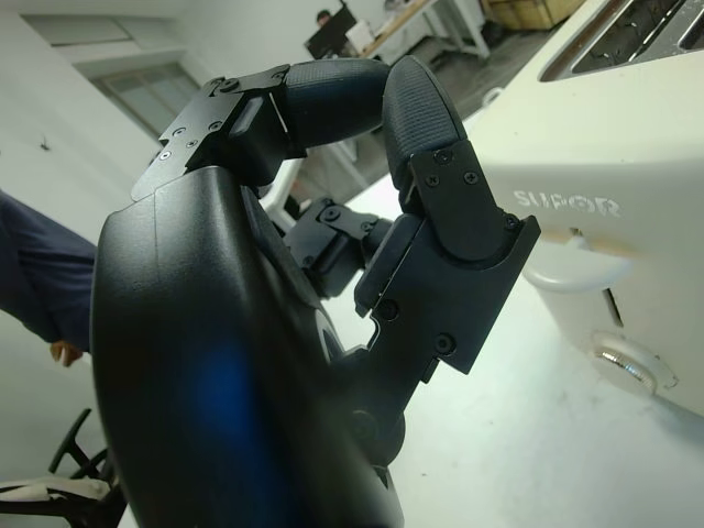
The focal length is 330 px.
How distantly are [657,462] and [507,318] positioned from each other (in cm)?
12.3

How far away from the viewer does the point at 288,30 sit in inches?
117.75

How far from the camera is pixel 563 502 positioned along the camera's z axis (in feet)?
0.551

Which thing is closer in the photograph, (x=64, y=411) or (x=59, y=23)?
(x=64, y=411)

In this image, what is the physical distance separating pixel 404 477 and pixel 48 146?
7.467ft

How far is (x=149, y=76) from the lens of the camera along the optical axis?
2.728 metres

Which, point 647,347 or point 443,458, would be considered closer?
point 647,347

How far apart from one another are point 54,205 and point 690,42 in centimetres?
218.6

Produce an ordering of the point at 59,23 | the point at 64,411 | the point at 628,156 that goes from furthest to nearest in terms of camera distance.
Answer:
the point at 59,23 > the point at 64,411 > the point at 628,156

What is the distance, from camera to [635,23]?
16.0 cm

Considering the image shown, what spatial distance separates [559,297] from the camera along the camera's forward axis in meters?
0.169

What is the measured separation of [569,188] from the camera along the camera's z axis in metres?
0.108

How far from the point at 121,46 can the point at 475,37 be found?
267.5 centimetres

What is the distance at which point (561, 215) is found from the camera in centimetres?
11.8

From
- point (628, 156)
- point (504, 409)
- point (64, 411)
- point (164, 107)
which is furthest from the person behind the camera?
point (164, 107)

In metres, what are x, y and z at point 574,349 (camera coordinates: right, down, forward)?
(0.154, 0.063, 0.216)

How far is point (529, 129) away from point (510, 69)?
7.991 feet

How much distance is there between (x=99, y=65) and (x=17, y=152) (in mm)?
1105

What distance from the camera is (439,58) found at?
122.29 inches

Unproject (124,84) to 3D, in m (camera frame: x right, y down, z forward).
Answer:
(-1.693, -1.320, 2.511)

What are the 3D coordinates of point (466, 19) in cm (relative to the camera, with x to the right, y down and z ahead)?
(90.9, -173.1, 238.8)

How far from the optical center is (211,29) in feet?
10.088

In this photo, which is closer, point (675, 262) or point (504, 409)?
point (675, 262)
